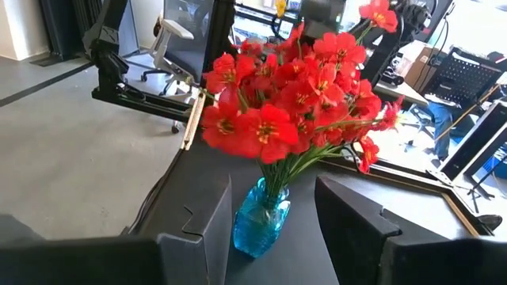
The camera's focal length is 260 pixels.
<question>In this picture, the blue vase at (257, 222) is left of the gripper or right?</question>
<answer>left</answer>
